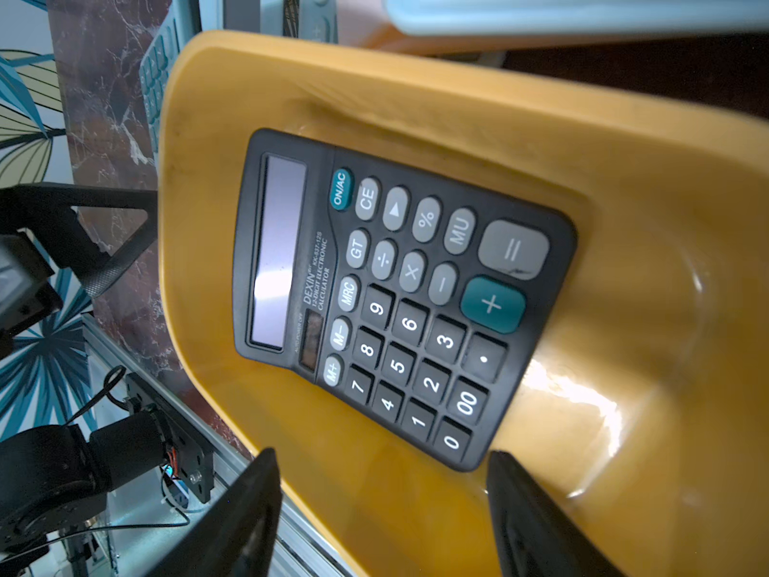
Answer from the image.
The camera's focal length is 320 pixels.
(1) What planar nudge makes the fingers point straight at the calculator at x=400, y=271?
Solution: Right by 0.7 centimeters and up by 2.9 centimeters
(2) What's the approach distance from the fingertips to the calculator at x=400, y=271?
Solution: Around 6.6 centimeters
